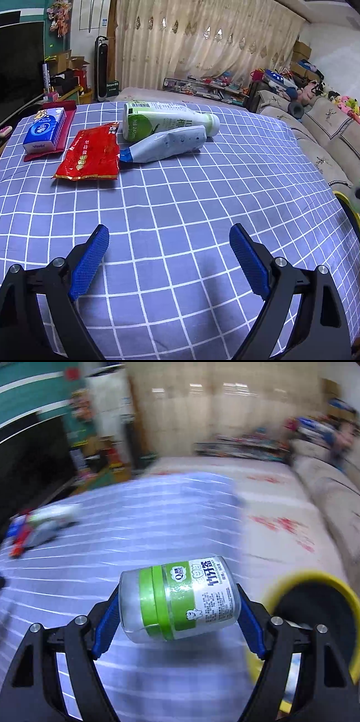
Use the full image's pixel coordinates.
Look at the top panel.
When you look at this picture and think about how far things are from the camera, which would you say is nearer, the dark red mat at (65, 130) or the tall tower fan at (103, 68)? The dark red mat.
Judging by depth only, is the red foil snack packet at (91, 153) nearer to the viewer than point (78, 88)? Yes.
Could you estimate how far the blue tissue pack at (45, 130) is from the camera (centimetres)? 17.5 cm.
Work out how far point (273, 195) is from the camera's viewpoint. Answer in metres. 0.218 m.
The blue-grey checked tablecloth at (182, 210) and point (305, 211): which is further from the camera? Point (305, 211).
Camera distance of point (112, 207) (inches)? 6.2 in.
